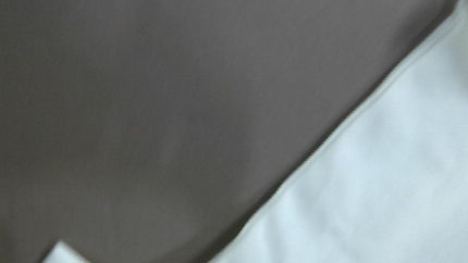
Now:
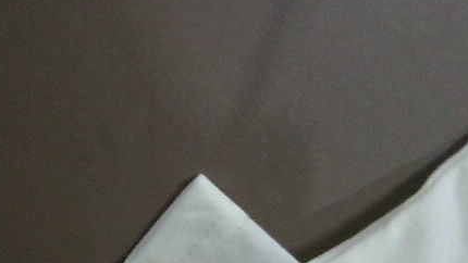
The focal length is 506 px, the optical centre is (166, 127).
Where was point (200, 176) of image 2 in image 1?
[59, 243]
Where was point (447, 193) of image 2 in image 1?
[256, 235]
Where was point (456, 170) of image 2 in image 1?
[261, 216]
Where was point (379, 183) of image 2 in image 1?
[203, 232]
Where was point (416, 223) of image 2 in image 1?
[233, 261]
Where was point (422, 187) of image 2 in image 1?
[236, 232]
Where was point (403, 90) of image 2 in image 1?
[213, 158]
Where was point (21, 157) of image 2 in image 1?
out of view
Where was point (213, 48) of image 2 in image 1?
[56, 143]
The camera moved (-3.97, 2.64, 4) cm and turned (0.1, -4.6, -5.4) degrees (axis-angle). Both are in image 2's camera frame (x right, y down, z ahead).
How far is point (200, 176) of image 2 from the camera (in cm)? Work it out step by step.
Same point in image 1: (59, 243)
Lens distortion: small
With the camera's turn undone = (59, 243) rotated by (-0.1, 4.6, 5.4) degrees = (90, 234)
Disparity in x = 90 - 200 = -110 px
Pixels from centre = 90 - 166 = -76 px
Depth = (focal length * move right - pixels from centre * move ahead) / disparity = (506 * (-3.97) - (-76) * 4) / (-110) = (-2008.82 - (-304)) / (-110) = -1704.82 / (-110) = 15.5 cm
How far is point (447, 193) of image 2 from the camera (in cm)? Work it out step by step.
Same point in image 1: (256, 235)
Lens distortion: small
With the camera's turn undone = (256, 235) rotated by (-0.1, 4.6, 5.4) degrees = (288, 248)
Disparity in x = 288 - 447 = -159 px
Pixels from centre = 288 - 166 = 122 px
Depth = (focal length * move right - pixels from centre * move ahead) / disparity = (506 * (-3.97) - 122 * 4) / (-159) = (-2008.82 - 488) / (-159) = -2496.82 / (-159) = 15.7 cm
